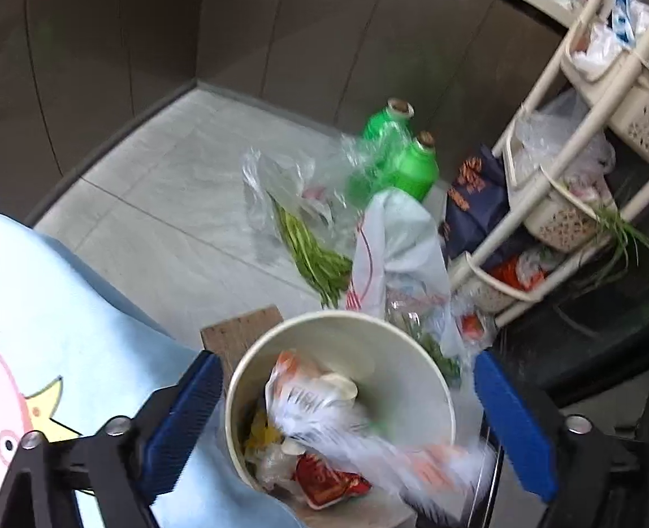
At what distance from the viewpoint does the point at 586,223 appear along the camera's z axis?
1.726 ft

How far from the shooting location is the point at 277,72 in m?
1.08

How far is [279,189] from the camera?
83.5 cm

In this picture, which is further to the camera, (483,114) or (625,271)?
(483,114)

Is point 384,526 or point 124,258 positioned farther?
point 124,258

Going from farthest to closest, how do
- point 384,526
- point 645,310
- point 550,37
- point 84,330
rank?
point 550,37 > point 645,310 > point 384,526 > point 84,330

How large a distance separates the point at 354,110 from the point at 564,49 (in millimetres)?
723

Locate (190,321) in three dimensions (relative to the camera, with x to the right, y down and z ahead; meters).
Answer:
(-0.306, 0.130, 0.746)

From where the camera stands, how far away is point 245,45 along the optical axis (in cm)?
103.1

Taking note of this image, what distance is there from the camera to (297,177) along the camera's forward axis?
36.39 inches

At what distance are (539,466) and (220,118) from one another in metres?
1.31

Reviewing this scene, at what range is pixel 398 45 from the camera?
2.847 feet

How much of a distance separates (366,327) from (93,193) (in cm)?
94.5

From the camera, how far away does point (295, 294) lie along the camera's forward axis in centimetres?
85.2

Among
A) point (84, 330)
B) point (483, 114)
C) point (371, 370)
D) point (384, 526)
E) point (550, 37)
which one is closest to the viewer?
point (84, 330)

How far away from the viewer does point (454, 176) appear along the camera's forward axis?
1.14 m

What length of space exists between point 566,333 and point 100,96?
1.42 m

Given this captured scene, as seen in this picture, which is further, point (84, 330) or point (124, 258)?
point (124, 258)

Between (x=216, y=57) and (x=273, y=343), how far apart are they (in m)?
1.23

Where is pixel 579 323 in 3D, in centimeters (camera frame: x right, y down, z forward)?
(58.4, 13.8, 63.5)

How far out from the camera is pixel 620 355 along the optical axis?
0.43 m

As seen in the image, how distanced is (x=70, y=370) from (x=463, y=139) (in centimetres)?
115.6

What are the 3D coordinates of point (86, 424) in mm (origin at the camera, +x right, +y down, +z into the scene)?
(-120, 78, 129)
